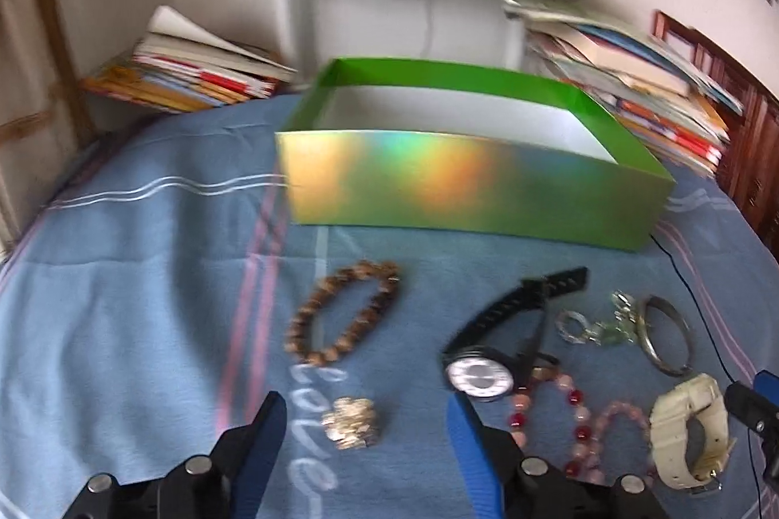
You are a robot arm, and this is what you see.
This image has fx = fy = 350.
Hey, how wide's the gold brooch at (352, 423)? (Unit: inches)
Roughly 1.0 inches.
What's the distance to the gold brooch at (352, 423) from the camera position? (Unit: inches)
5.8 inches or so.
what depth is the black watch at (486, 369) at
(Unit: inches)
5.7 inches or so.
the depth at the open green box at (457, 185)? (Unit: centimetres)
Approximately 20.2 centimetres.
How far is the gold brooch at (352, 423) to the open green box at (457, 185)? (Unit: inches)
5.9 inches
